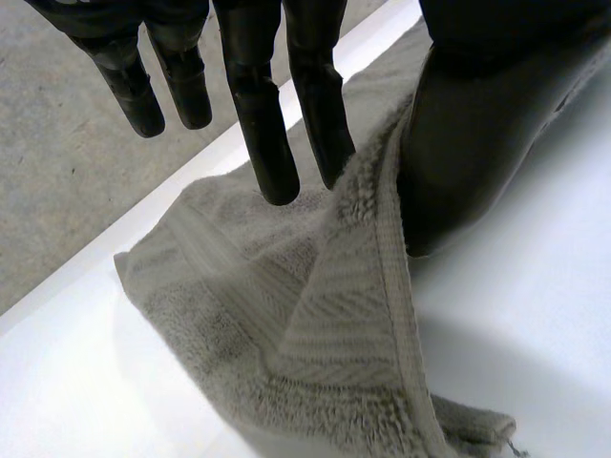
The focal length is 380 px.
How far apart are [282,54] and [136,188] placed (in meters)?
0.38

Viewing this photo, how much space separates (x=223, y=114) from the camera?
2.305ft

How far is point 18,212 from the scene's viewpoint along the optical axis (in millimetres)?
552

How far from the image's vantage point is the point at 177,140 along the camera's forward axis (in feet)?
2.17

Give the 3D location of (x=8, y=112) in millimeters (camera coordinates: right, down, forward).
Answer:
(-422, -170, 526)

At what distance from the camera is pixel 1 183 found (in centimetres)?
53.5

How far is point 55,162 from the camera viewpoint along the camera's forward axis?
1.860 feet

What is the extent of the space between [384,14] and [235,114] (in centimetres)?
38.0

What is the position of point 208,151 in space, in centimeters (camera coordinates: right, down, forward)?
(-17.0, -14.1, 65.1)

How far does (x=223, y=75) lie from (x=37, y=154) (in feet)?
1.08

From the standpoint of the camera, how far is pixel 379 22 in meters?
0.75

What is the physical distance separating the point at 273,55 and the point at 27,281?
58.3 centimetres

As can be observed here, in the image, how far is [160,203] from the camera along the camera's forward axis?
0.56 m

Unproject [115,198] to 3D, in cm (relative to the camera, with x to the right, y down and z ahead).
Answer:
(-31.8, -5.6, 62.3)

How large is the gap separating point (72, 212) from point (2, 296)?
15.7cm

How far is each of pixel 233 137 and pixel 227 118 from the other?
3.77 inches

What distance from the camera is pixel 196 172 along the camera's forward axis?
0.59 meters

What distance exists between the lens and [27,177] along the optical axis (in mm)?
551
